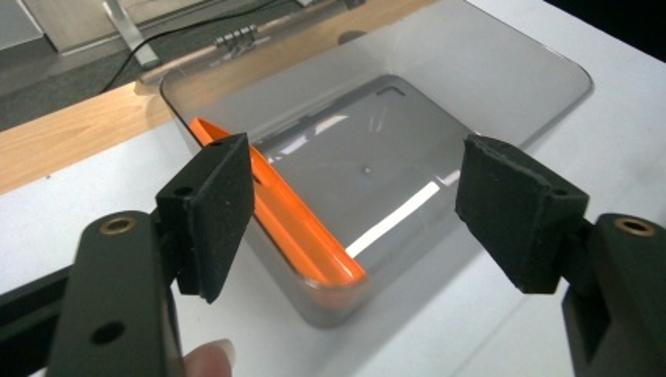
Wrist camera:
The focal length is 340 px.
How far does the camera sit from the spot at pixel (x=302, y=333)? (in millimetres) No need to be exact. That's 218 millimetres.
Checking: how far is the spot at pixel (x=470, y=128) from my camera right now? (in millimetres) No need to be exact. The camera is 324 millimetres from the spot at pixel (x=470, y=128).
closer one? the spot at pixel (x=27, y=40) / the spot at pixel (x=294, y=325) The spot at pixel (x=294, y=325) is nearer the lens.
I need to know which of the spot at pixel (x=35, y=66) and the spot at pixel (x=541, y=324) is farther from the camera. The spot at pixel (x=35, y=66).
Quick one: depth of the spot at pixel (x=500, y=41)? (in millimetres) No need to be exact. About 255 millimetres from the camera.
The spot at pixel (x=27, y=40) to the spot at pixel (x=35, y=66), how far? (in millimetres) No need to be exact. Estimated: 110 millimetres.
